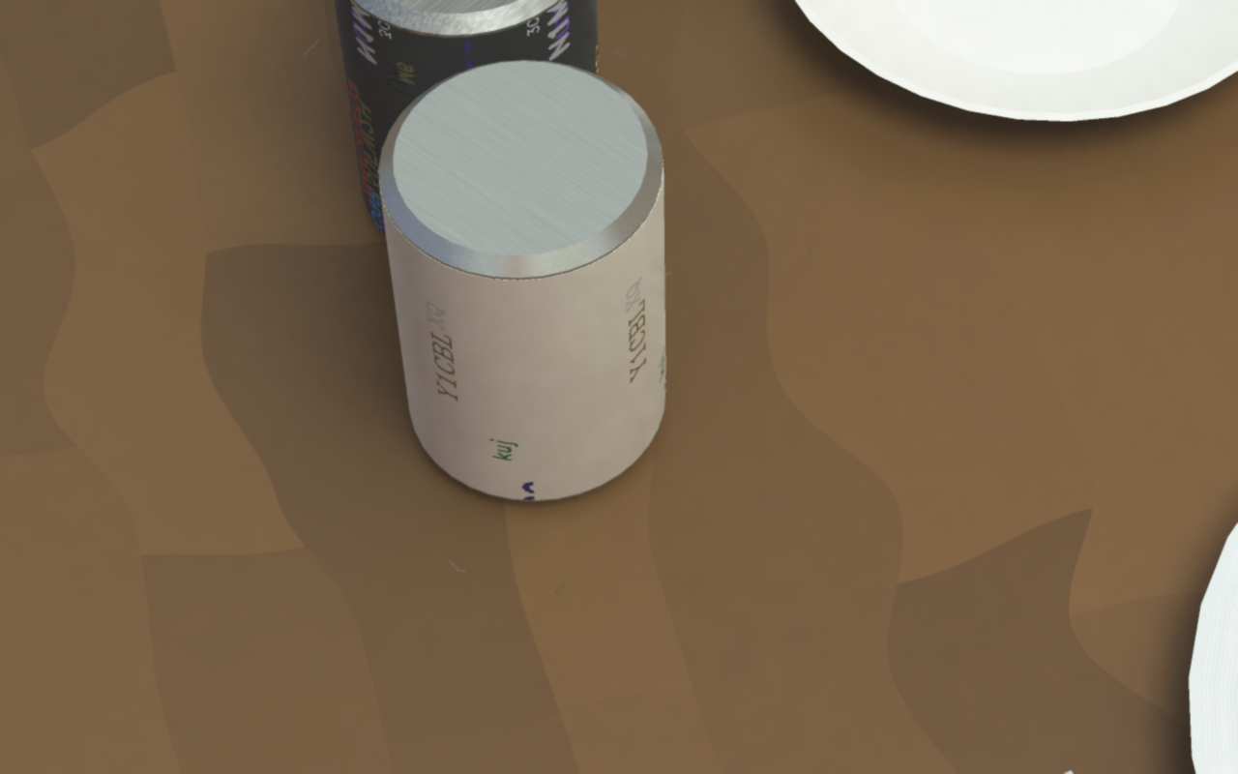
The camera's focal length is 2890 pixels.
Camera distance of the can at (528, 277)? 729mm.
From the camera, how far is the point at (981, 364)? 841mm.
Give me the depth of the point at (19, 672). 787mm.
